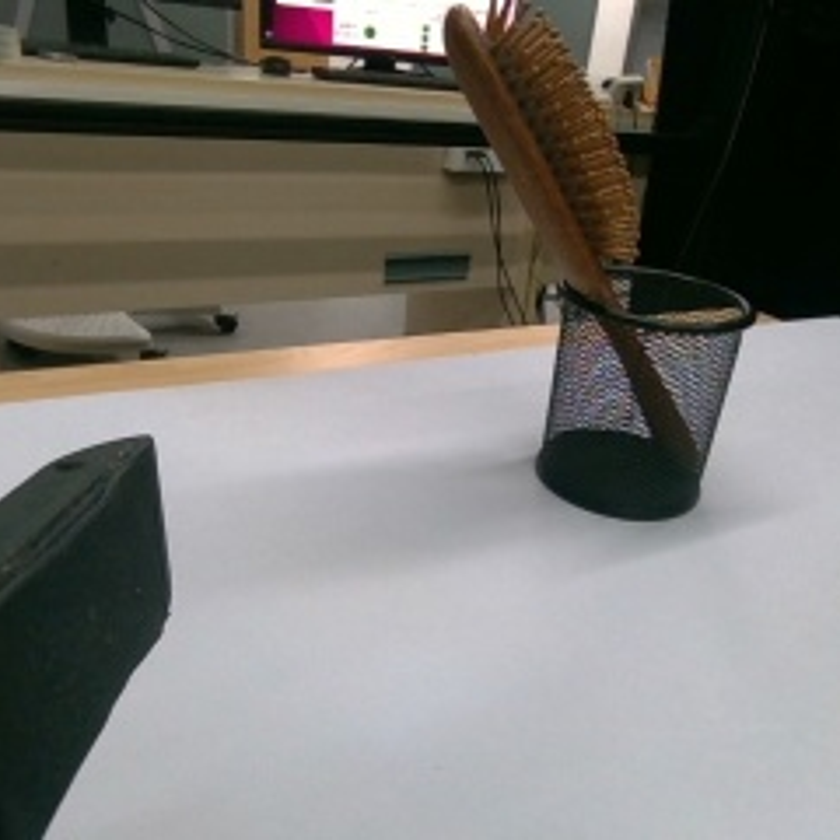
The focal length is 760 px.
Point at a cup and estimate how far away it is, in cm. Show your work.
Position in the image: (645, 358)
Endpoints: (553, 379), (718, 407)
Apparent size = √((718 − 553)² + (407 − 379)²) = 167 px
True size ≈ 7.4 cm
Distance = focal length × true size / apparent size = 760 × 7.4 / 167 = 33.7 cm
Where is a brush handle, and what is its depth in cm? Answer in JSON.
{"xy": [477, 78], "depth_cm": 27.5}
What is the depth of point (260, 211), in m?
1.456
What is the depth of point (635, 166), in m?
1.778
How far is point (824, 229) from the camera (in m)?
1.544
